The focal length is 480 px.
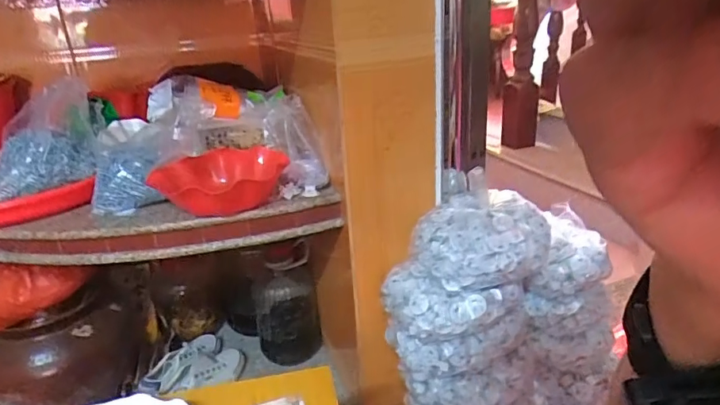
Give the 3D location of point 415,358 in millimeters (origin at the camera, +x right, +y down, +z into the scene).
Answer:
(92, 257, 797)

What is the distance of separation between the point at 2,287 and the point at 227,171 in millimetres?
500

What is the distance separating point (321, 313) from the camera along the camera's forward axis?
125.6 centimetres

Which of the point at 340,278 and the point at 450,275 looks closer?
the point at 450,275

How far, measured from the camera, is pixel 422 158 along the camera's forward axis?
3.310ft

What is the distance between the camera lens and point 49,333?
3.382 ft

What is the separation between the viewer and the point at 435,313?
2.456 ft

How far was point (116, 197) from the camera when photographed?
2.724 feet

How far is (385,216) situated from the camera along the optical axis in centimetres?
105.0

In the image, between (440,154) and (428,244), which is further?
(440,154)

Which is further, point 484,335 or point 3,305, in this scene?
point 3,305

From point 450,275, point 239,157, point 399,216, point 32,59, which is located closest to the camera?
point 450,275

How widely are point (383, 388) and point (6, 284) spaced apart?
781mm

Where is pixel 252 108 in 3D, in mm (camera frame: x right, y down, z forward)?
(-210, -183, 941)

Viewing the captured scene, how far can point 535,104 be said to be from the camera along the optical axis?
2.183 meters

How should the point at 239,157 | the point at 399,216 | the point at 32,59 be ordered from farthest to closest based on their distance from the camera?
the point at 32,59 > the point at 399,216 > the point at 239,157

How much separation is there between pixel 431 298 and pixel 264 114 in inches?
17.96

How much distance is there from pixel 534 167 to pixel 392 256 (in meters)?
1.268

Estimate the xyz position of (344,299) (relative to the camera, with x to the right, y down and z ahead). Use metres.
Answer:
(-0.041, 0.255, 1.267)

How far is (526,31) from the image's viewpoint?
203.9cm

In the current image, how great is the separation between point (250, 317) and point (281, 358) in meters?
0.166

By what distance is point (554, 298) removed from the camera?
32.93 inches

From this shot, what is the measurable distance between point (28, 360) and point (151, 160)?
1.564 ft
